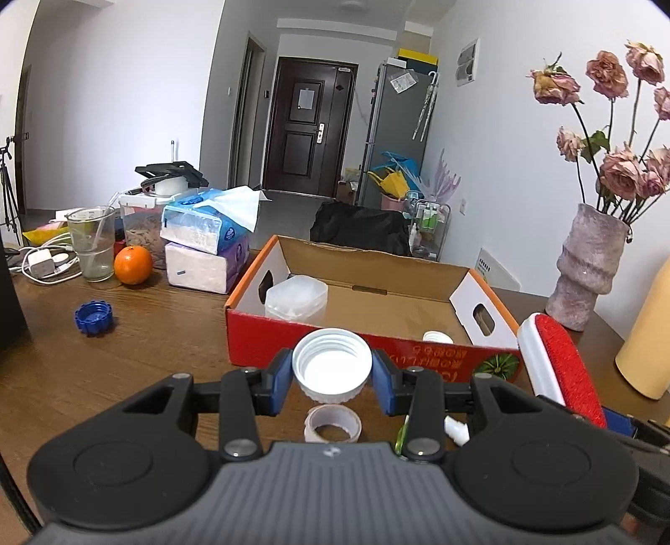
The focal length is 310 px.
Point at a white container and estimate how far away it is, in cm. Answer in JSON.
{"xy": [298, 299], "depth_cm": 30.2}
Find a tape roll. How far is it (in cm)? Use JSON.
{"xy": [324, 415], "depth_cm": 25.3}
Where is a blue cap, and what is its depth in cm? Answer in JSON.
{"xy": [94, 318], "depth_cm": 31.4}
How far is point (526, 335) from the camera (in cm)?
20.9
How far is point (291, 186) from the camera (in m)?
4.652
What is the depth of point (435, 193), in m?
2.333
